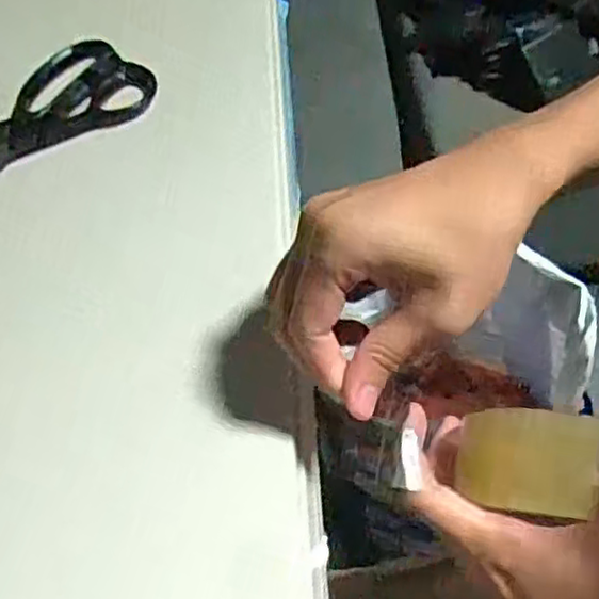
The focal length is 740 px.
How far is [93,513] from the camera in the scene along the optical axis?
48.2 cm

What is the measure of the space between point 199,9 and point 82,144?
35.7 centimetres

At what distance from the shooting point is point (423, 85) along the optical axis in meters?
1.21

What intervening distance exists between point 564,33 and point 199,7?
64.7 cm

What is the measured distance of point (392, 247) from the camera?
0.30 m

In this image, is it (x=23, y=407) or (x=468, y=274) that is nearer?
(x=468, y=274)

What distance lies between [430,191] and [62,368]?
0.953 feet

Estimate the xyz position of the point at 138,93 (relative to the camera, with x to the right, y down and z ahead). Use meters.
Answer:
(-0.104, -0.136, 0.527)

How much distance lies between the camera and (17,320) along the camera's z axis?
0.48 metres

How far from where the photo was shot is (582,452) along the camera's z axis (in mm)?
320

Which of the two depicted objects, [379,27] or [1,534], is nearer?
[1,534]

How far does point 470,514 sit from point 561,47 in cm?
104.5

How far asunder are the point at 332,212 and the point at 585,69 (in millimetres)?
1080

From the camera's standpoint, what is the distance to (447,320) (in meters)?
0.31

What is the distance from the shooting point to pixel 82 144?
1.638ft

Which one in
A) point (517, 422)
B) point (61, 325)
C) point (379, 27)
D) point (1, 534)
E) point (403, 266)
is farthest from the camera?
point (379, 27)

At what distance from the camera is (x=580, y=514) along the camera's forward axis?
31.0cm

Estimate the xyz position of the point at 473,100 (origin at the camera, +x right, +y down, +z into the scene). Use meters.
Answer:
(0.294, -0.329, 1.234)

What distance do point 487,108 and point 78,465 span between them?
0.97 metres

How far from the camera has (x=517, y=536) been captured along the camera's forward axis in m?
0.31

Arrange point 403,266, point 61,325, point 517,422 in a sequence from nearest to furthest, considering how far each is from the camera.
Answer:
point 403,266 < point 517,422 < point 61,325

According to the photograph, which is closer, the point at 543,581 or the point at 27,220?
the point at 543,581

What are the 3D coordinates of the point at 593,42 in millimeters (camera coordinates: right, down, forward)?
(477, -415, 1179)
